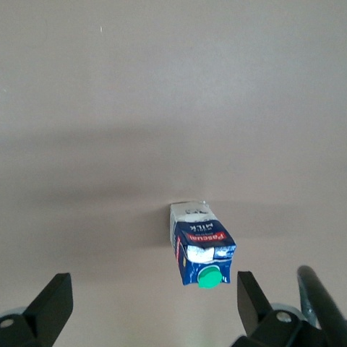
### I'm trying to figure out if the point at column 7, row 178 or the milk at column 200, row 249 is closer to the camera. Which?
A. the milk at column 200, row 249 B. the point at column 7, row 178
A

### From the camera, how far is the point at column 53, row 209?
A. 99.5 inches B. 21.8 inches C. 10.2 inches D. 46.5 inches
B

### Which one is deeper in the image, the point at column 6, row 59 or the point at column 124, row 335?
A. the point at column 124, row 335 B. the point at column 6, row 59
A

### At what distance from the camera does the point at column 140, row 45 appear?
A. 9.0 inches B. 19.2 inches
B

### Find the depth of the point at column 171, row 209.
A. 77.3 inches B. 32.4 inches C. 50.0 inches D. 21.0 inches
D

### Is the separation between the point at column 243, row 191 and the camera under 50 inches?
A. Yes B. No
A

